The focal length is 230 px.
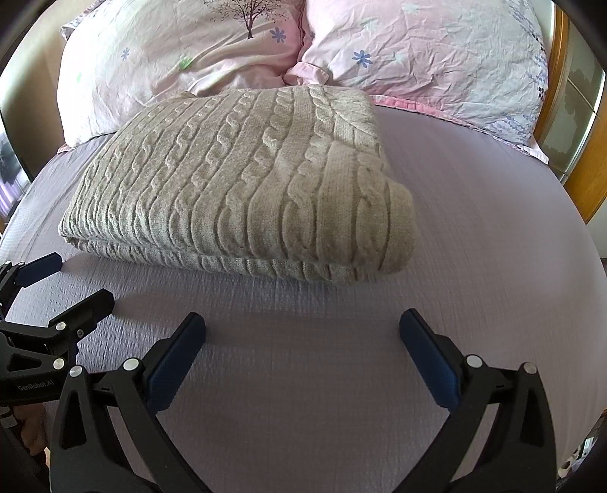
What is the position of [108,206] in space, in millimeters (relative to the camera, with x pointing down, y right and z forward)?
(-20, -99, 87)

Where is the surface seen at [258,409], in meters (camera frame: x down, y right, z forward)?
(0.066, -0.018, 0.076)

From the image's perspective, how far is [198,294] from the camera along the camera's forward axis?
10.6cm

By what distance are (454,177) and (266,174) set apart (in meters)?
0.17

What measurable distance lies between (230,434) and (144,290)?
0.280ft

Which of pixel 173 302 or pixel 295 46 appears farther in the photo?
pixel 295 46

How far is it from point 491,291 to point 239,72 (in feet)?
1.11

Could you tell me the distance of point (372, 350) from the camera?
9.1 cm

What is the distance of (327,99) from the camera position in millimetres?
131

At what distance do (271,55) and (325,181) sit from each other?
28.4 centimetres

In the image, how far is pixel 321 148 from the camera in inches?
3.78

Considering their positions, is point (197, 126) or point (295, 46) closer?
point (197, 126)

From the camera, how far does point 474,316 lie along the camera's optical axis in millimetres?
97

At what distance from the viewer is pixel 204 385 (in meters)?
0.08

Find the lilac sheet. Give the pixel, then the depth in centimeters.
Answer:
(474, 208), 14.7 centimeters

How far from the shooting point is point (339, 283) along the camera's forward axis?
99 mm

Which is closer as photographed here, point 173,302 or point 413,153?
point 173,302

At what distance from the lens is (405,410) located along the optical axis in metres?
0.07
